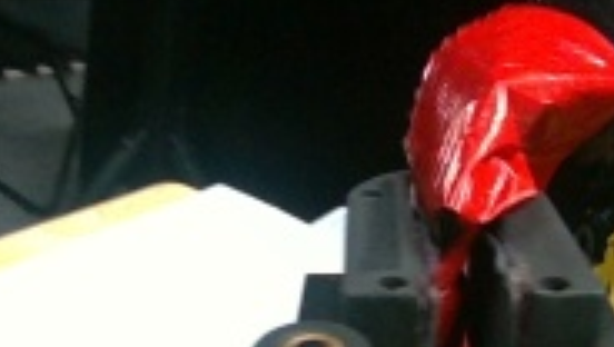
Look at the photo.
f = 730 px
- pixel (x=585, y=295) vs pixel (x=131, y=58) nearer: pixel (x=585, y=295)
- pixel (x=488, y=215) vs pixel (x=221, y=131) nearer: pixel (x=488, y=215)
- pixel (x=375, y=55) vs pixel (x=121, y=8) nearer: pixel (x=375, y=55)
